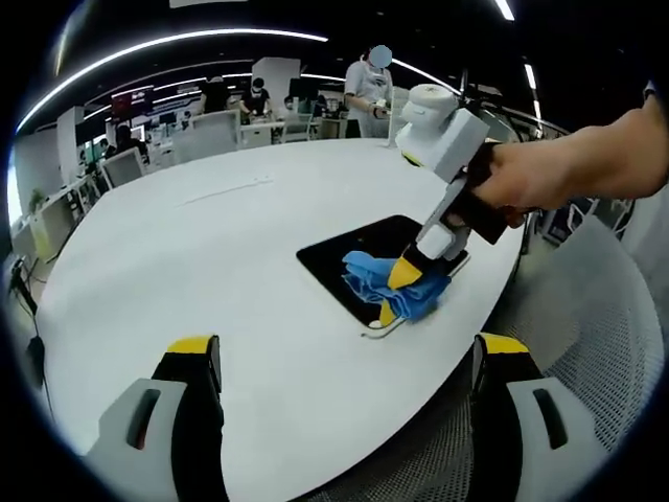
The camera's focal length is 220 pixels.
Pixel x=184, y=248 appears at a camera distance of 0.326 m.
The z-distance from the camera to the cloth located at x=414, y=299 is 0.221 m.
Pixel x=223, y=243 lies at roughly 0.343 m from the camera.
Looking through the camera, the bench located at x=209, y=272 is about 0.282 m away.
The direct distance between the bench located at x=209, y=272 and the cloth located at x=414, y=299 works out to 0.278 m.
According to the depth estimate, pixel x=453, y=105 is 0.136 m from the camera.
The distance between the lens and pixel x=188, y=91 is 2.859 m.
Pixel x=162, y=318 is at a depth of 0.202 m.
